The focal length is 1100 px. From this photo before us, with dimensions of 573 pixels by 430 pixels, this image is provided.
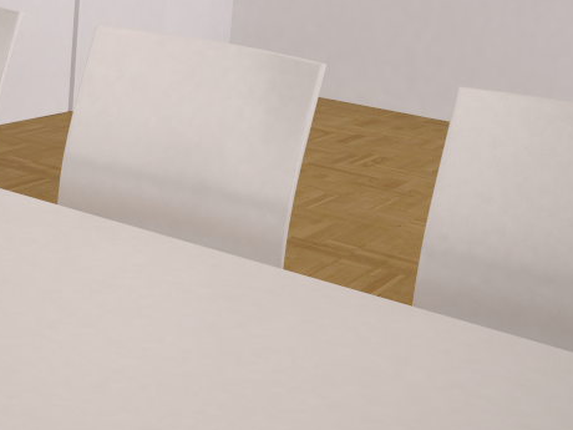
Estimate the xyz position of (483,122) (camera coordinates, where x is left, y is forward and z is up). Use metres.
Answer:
(-0.30, 1.70, 0.14)

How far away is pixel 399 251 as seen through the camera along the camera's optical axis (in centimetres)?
396

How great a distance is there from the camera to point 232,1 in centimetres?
687

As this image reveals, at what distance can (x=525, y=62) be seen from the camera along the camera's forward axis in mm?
6106

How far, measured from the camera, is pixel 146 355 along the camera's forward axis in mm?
1139

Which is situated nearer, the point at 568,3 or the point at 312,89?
the point at 312,89

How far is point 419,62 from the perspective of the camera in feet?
21.0

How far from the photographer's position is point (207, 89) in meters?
1.93

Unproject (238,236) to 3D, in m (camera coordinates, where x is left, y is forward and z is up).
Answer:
(0.08, 1.88, -0.04)

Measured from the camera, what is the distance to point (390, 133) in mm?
5885

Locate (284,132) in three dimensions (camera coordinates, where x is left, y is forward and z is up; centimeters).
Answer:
(0, 183, 14)

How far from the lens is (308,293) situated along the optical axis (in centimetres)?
137

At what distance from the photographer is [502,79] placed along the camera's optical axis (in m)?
6.18

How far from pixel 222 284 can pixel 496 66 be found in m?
5.06

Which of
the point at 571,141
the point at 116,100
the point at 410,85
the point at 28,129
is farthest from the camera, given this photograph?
the point at 410,85

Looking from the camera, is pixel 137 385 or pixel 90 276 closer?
pixel 137 385

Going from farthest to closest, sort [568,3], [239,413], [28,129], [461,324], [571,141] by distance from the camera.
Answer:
[568,3] → [28,129] → [571,141] → [461,324] → [239,413]

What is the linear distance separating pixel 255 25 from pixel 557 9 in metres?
1.85

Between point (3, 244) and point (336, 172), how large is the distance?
361 centimetres

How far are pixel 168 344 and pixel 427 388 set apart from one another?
0.88ft

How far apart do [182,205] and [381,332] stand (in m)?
0.74

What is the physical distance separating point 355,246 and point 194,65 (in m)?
2.08
